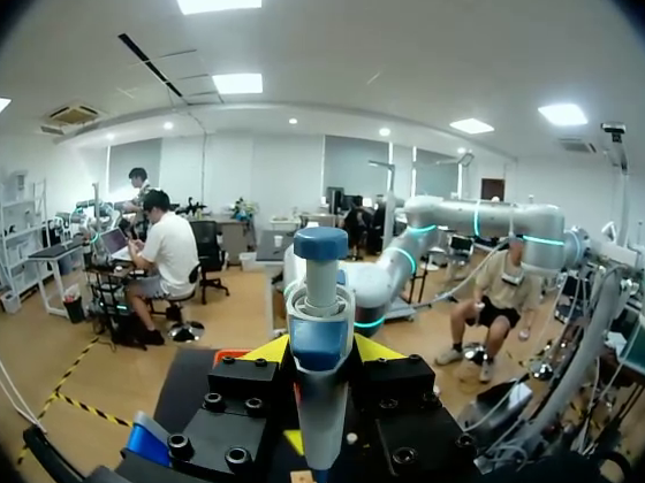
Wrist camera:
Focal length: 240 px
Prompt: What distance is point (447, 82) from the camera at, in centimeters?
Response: About 209.7cm.

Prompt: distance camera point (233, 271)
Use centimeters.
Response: About 356.3cm.

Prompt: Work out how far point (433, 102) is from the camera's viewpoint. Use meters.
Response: About 2.803m.

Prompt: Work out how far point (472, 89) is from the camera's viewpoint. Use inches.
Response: About 81.9in.

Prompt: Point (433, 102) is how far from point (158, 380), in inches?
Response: About 170.7in.

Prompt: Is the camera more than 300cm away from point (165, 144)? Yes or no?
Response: Yes.

